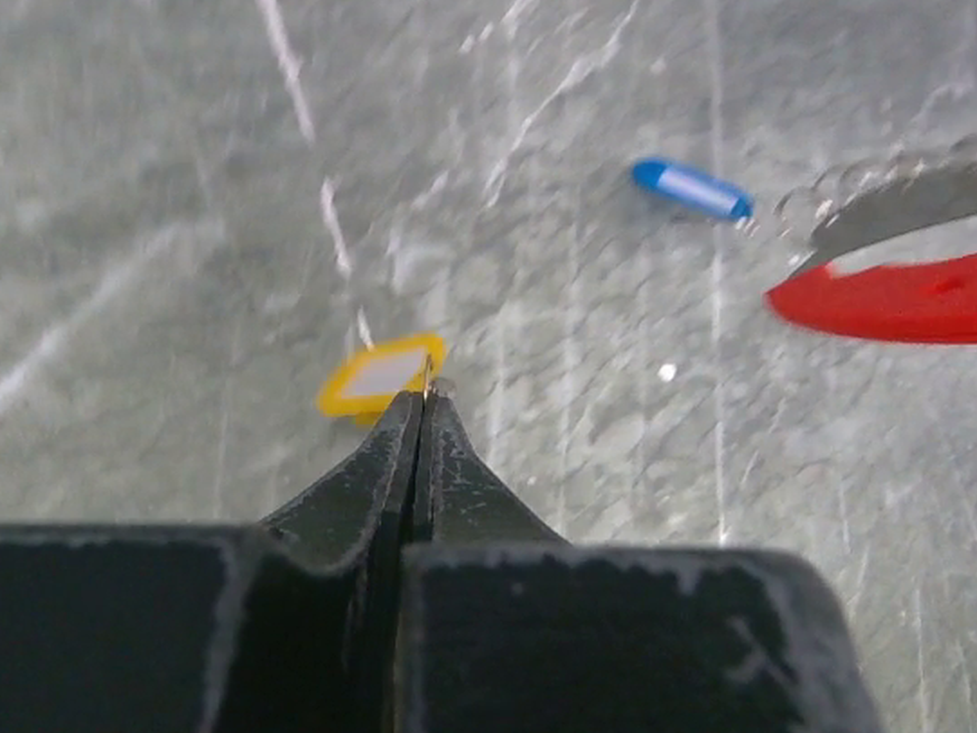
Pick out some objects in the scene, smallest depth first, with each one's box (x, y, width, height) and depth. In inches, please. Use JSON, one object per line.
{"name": "yellow plastic object", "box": [318, 334, 126, 90], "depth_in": 8.2}
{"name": "blue marker cap", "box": [630, 159, 123, 63], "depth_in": 11.1}

